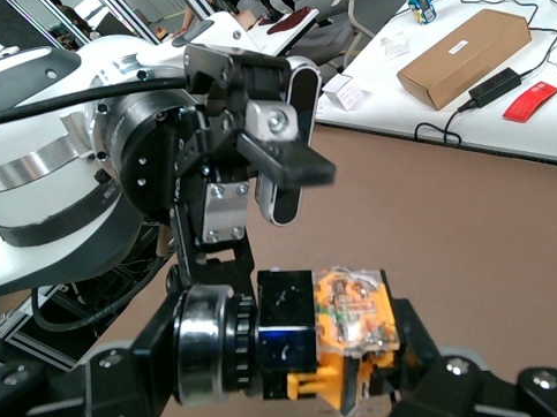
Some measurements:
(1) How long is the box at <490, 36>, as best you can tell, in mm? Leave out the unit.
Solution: 309
